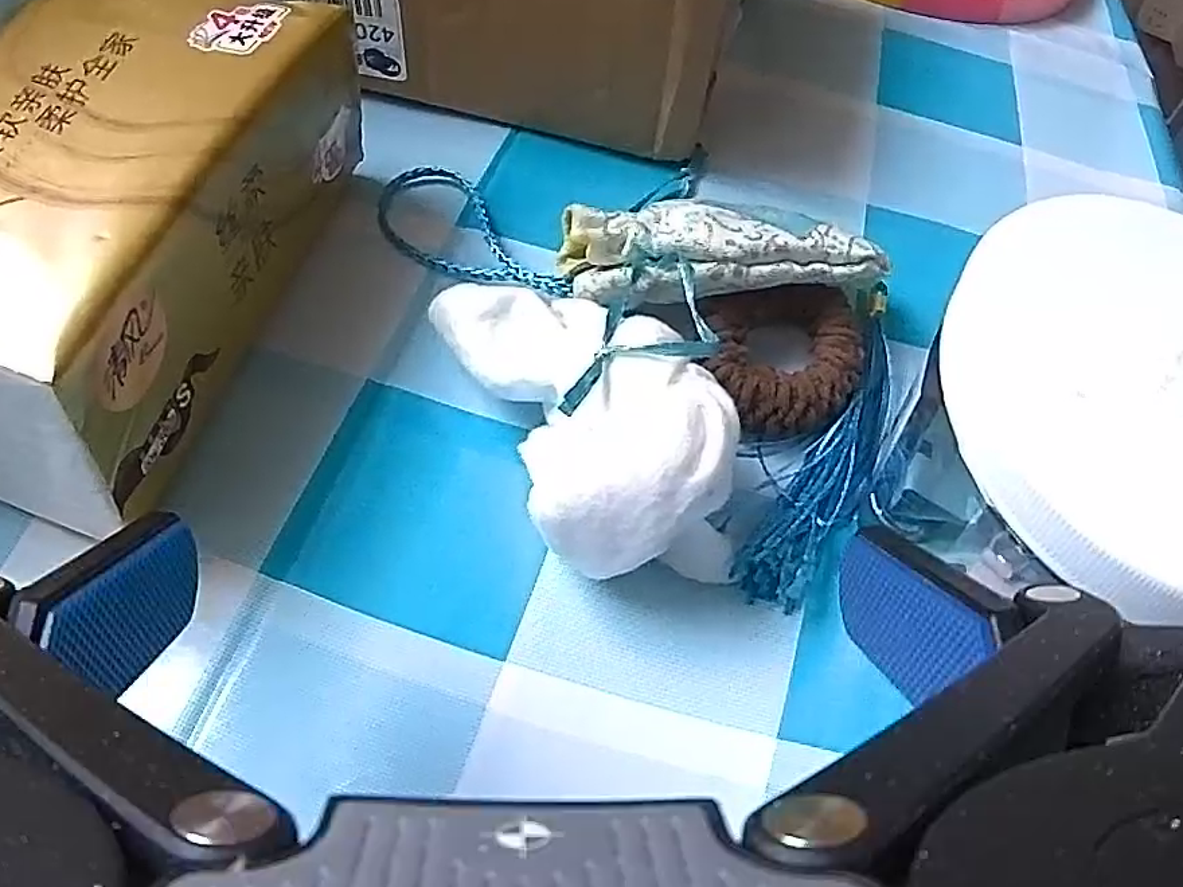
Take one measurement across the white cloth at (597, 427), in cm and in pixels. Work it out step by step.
Actual size ≈ 3.9 cm
Endpoints: (525, 464), (708, 373)
Size in pixels = √((708 - 525)² + (464 - 373)²) = 204 px
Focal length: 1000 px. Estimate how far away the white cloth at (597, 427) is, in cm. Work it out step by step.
Depth = focal length × actual size / size in pixels = 1000 × 3.9 / 204 = 19.1 cm
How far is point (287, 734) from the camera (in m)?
0.176
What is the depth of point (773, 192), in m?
0.292
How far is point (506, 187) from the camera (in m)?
0.287
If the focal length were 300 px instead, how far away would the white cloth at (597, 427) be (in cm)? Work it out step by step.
Depth = focal length × actual size / size in pixels = 300 × 3.9 / 204 = 5.7 cm
